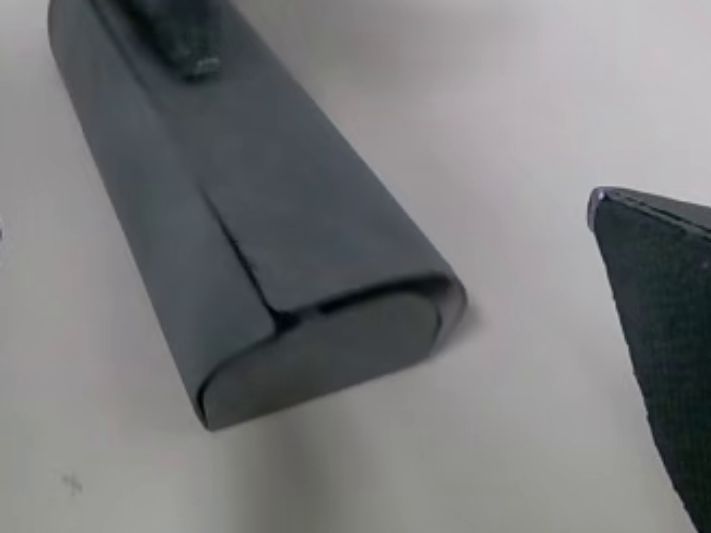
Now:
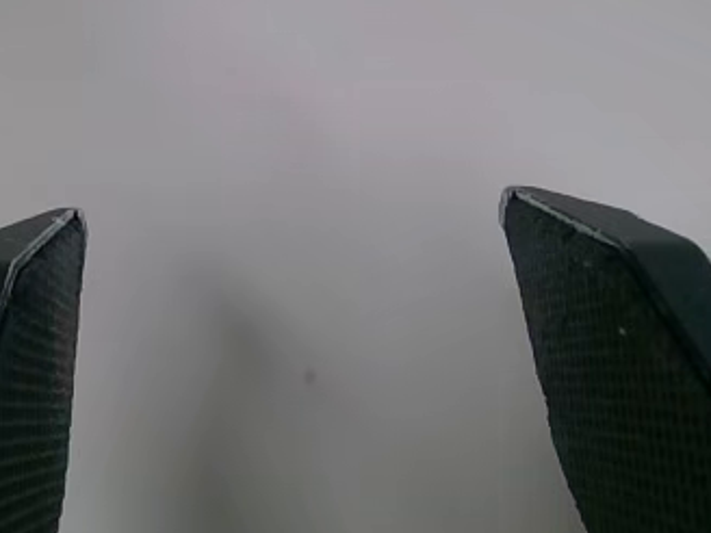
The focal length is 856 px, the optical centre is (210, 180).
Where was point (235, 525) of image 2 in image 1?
out of view
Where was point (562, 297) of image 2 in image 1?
on the gripper
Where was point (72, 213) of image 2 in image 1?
on the gripper
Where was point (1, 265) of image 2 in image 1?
on the gripper
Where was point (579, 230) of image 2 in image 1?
on the gripper
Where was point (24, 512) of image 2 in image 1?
on the gripper
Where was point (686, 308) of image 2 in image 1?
on the gripper
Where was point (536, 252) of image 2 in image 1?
on the gripper
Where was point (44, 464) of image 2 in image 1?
on the gripper
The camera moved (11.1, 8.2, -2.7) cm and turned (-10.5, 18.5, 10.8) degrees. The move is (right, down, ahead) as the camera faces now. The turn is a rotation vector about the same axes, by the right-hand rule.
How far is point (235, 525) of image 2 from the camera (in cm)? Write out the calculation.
In image 1: out of view, so can't triangulate
Estimated depth ≈ 12.8 cm
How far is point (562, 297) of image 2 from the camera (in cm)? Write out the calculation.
In image 1: it moves with the camera, so can't triangulate
Estimated depth ≈ 8.5 cm
